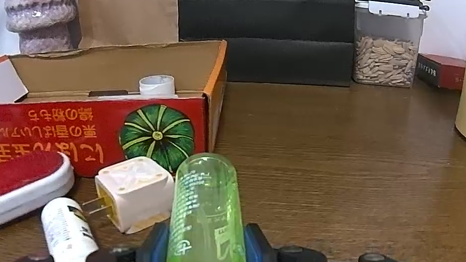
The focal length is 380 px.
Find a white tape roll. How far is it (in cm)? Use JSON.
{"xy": [155, 85], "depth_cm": 49.2}
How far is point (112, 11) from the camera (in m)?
0.594
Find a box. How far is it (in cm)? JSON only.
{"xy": [21, 105], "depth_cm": 28.0}
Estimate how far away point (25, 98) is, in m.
0.520
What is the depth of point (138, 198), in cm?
23.5
